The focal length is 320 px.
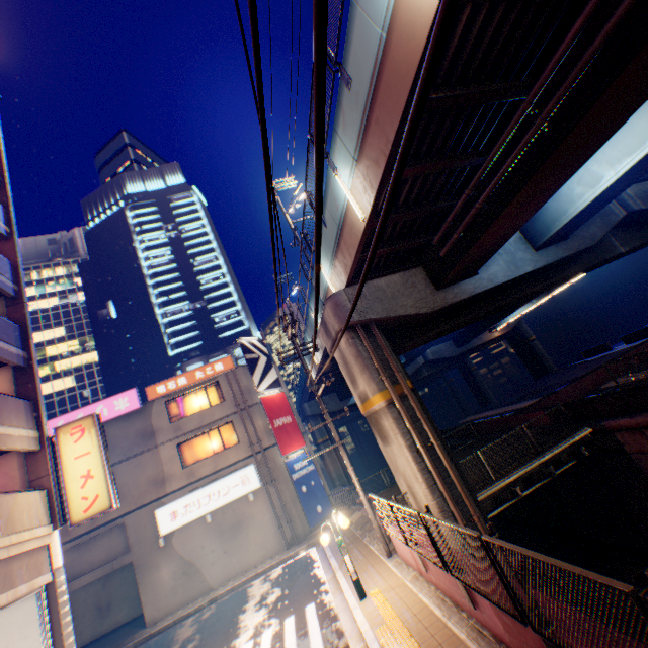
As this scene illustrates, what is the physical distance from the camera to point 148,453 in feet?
67.5

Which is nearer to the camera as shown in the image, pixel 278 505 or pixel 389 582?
pixel 389 582

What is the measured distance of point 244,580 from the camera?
17203mm

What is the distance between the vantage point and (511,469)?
44.3 feet

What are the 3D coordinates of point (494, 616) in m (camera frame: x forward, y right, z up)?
(5.65, 2.97, -5.09)

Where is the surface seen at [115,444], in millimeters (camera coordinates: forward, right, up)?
(20562, -13205, -7679)

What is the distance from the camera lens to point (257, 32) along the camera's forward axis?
5.36 feet

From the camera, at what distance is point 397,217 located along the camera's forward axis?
388 inches

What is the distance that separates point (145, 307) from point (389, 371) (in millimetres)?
52698

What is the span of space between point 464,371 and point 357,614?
2155 inches

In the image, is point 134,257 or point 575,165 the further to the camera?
point 134,257

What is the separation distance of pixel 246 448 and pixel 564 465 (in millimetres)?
17687

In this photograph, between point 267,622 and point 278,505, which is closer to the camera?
point 267,622

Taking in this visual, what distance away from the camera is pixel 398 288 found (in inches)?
516

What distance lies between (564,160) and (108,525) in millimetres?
26661

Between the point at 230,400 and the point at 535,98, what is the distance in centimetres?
2146

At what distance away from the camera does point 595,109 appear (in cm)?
667

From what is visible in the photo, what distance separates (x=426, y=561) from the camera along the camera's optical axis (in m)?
8.22

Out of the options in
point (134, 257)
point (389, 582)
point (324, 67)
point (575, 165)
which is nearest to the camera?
point (324, 67)

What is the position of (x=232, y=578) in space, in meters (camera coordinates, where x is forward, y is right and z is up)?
(18.48, -5.23, -14.53)

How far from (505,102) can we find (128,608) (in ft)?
105

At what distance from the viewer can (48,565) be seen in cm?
993

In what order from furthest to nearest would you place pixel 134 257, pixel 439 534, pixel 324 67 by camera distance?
pixel 134 257 → pixel 439 534 → pixel 324 67
